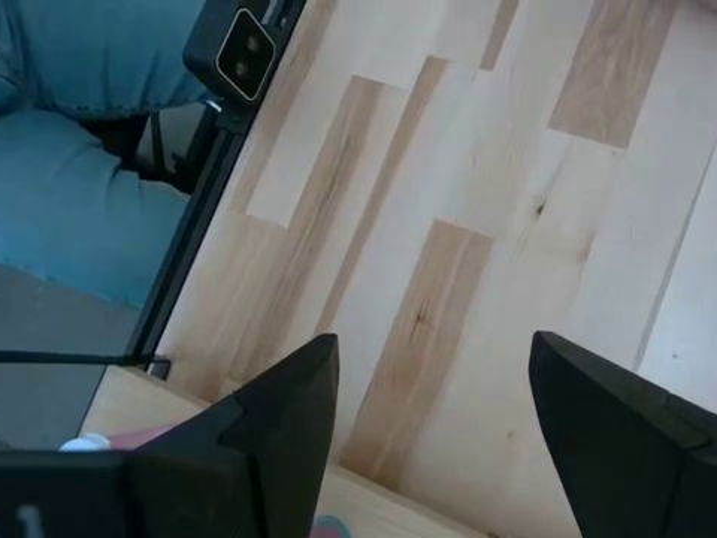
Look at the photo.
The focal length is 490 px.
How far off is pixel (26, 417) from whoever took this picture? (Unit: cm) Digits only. 132.3
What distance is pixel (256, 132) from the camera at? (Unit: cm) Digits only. 33.6
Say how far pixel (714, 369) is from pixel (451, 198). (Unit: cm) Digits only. 16.8
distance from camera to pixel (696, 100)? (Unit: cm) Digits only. 26.1
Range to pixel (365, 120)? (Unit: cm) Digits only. 31.5
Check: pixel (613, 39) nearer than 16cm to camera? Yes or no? No
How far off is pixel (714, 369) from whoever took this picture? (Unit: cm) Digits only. 23.6
